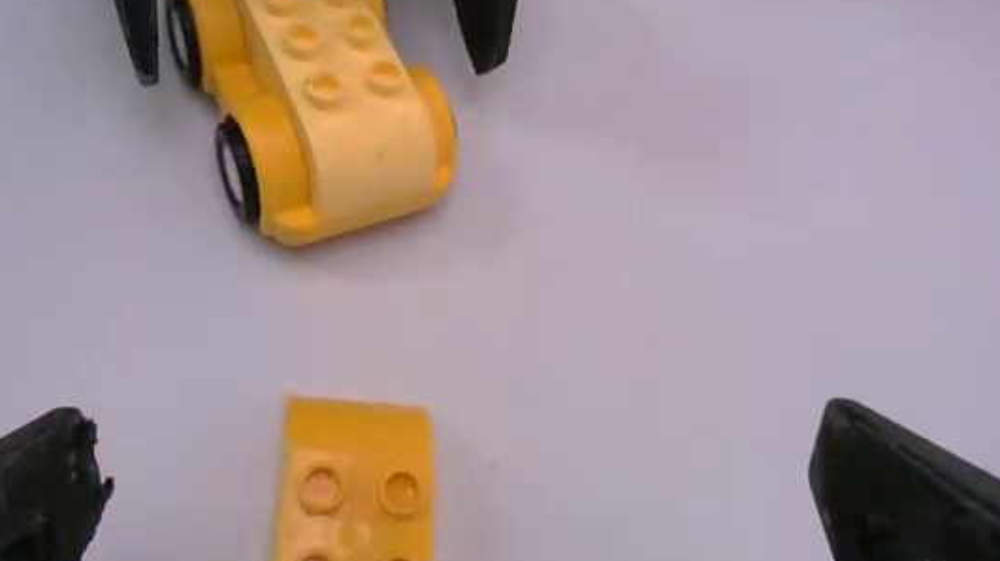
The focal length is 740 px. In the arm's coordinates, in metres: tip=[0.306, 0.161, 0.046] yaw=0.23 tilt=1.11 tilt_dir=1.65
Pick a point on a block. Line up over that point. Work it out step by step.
Block: pixel (349, 507)
Where the gripper would land: (363, 538)
Gap right in the picture ≈ -0.004 m
Gap up in the picture ≈ 0.006 m
Picture right, in the arm's axes = (cos(yaw), sin(yaw)) = (cos(0.23), sin(0.23)) = (0.974, 0.228)
Picture up, in the arm's axes = (-sin(yaw), cos(yaw)) = (-0.228, 0.974)
Move = gap right * picture right + gap up * picture up = -0.004 * (0.974, 0.228) + 0.006 * (-0.228, 0.974) = (-0.005, 0.005) m
New position = tip + move = (0.306, 0.161) + (-0.005, 0.005) = (0.301, 0.166) m
Distance to move = sqrt((-0.005)^2 + 0.005^2) = 0.007 m
Lined up already (within 0.02 m)? 0.007 < 0.02, so yes
